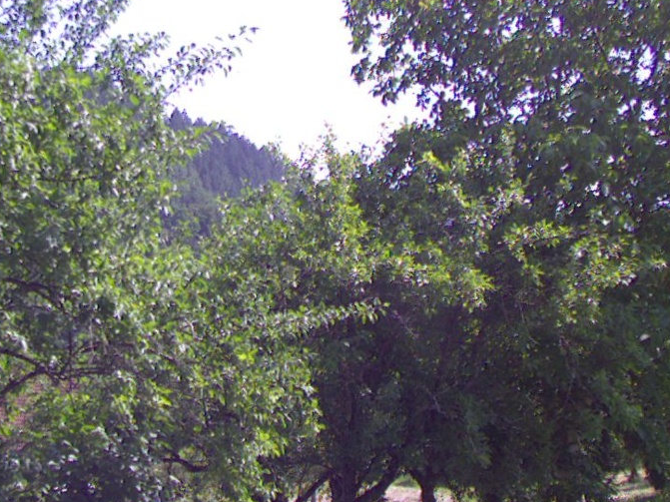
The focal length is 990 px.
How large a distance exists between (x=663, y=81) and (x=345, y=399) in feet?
18.1

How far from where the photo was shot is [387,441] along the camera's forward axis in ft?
36.0

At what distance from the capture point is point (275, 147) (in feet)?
33.5

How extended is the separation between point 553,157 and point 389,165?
1.67m

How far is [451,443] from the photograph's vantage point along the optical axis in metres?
10.6

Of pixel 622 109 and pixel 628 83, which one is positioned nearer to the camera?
pixel 628 83

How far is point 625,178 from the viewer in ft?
38.9

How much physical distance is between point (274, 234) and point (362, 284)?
123cm

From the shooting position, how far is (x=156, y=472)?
6700 millimetres

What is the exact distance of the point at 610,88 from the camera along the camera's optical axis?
1235 centimetres

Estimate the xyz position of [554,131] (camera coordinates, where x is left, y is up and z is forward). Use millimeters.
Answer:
(-2206, 1180, 11189)

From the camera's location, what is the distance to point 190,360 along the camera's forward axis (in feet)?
24.3

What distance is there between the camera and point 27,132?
6.06 m

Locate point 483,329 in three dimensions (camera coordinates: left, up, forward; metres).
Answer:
(-1.62, -0.88, 11.81)

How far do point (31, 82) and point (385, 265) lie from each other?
5177 millimetres

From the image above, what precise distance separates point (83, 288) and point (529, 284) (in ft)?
22.3

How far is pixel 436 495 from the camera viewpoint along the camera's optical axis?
781 inches

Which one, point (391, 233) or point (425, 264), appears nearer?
point (425, 264)

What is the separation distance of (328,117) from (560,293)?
2978 millimetres

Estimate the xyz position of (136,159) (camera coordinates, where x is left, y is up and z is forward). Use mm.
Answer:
(1121, 503, 5539)

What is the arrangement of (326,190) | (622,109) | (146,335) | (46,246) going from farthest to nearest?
(622,109)
(326,190)
(146,335)
(46,246)

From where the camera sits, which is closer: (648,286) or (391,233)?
(391,233)

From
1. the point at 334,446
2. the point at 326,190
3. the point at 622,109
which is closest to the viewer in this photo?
the point at 326,190
